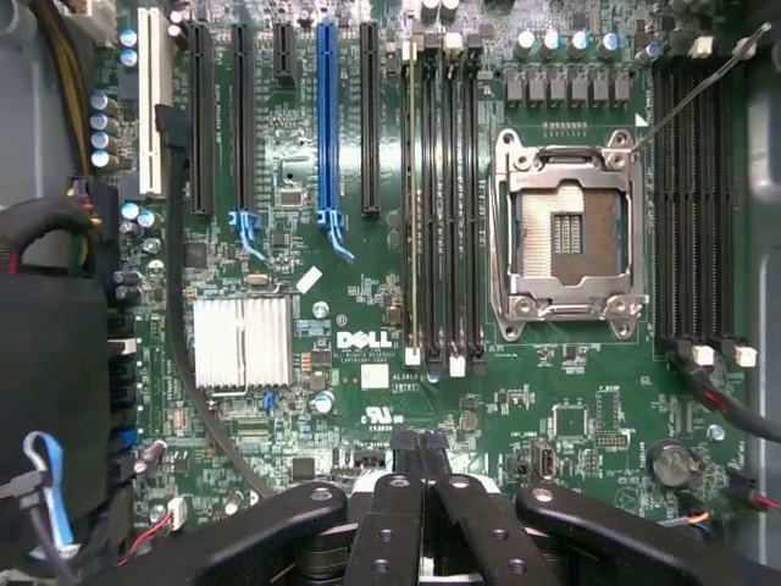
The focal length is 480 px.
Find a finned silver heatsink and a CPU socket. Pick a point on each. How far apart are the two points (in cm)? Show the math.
Finned silver heatsink: pixel (242, 335), depth ≈ 22.8 cm
CPU socket: pixel (565, 204), depth ≈ 23.4 cm
Difference in the image plane ≈ 16.8 cm
Depth difference = 23.4 - 22.8 = 0.6 cm
Distance = √(difference in the image plane² + depth difference²) = √(16.8² + 0.6²) = 16.8 cm
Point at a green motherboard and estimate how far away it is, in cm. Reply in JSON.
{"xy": [579, 396], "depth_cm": 23.8}
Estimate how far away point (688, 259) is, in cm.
23.5
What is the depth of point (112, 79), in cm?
23.4
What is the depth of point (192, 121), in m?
0.227
